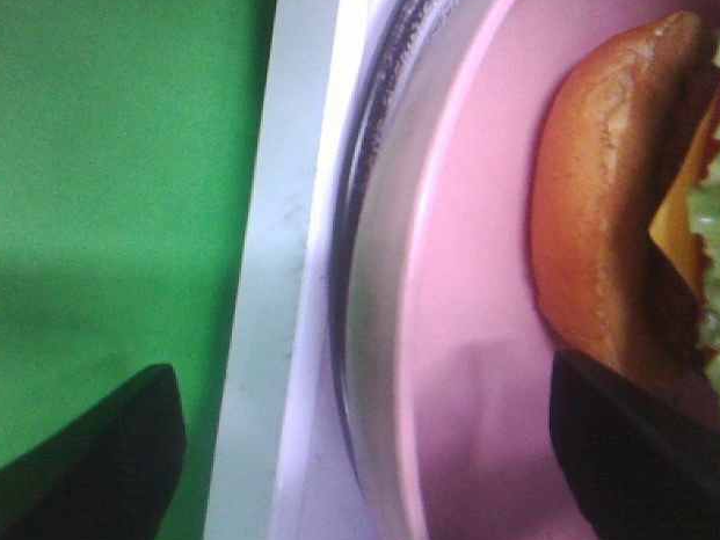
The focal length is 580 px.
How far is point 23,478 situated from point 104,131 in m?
0.084

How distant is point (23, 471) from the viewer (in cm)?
7.5

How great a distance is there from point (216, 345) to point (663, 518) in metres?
0.113

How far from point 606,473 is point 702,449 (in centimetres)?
1.7

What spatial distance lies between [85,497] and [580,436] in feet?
0.267

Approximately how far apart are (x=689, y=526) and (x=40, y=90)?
13.9 centimetres

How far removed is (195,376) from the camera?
0.158 m

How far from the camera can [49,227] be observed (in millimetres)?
128

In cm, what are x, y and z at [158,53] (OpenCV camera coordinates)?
(-4.8, -5.1, 13.7)

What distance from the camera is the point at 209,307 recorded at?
6.18 inches

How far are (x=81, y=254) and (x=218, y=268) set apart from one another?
0.035 m

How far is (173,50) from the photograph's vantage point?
0.456 feet

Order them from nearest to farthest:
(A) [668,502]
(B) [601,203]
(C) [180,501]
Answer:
(A) [668,502]
(B) [601,203]
(C) [180,501]

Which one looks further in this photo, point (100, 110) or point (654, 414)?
point (100, 110)

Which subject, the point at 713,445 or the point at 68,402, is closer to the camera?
the point at 713,445

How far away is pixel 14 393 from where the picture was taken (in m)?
0.129

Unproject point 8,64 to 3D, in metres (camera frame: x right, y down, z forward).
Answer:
(-0.072, -0.042, 0.118)

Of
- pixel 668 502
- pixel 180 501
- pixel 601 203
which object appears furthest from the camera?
pixel 180 501

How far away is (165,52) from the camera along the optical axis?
13.8 cm

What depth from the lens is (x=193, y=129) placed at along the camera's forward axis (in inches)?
5.76

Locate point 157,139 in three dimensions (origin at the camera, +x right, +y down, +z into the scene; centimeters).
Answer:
(-4.9, -3.2, 14.1)

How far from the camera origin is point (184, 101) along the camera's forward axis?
0.143 meters

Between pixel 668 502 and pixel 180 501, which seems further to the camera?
pixel 180 501
